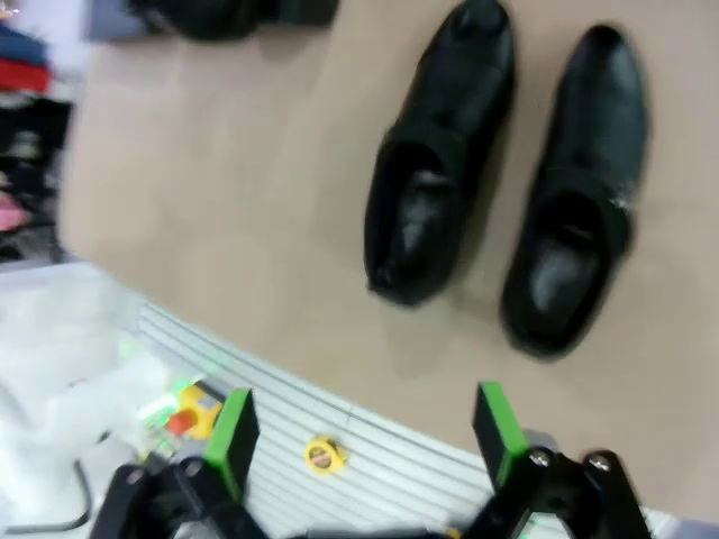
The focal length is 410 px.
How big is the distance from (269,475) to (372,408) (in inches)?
15.09

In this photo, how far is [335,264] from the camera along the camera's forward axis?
39.7 centimetres

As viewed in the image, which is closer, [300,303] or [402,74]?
[402,74]

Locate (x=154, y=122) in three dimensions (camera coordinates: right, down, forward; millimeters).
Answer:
(-281, -211, 485)

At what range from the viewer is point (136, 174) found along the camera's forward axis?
0.509 metres

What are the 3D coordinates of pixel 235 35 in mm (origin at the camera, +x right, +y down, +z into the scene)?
(-111, -216, 311)

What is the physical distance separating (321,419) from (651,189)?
0.527 metres

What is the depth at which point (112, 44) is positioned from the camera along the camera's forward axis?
0.520 metres

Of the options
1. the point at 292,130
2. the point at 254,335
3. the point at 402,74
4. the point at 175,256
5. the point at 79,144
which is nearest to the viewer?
the point at 402,74

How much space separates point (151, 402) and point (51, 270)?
55.18 inches

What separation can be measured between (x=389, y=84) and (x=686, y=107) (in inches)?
10.83

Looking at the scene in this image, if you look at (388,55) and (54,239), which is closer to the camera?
(388,55)

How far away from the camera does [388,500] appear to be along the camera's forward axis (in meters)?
0.569

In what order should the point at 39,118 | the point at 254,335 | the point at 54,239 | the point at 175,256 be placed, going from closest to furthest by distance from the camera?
the point at 254,335 → the point at 175,256 → the point at 39,118 → the point at 54,239

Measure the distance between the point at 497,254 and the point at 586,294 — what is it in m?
0.105

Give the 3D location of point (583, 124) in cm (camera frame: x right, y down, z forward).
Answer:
(15.2, -10.4, 23.5)

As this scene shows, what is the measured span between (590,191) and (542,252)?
0.052m

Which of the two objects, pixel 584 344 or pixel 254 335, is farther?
pixel 254 335

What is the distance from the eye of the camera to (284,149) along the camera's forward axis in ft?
1.329

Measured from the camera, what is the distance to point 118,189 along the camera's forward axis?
1.738ft

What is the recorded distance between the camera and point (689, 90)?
0.240 meters

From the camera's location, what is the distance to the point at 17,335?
48.89 inches

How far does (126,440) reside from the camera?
0.634 meters
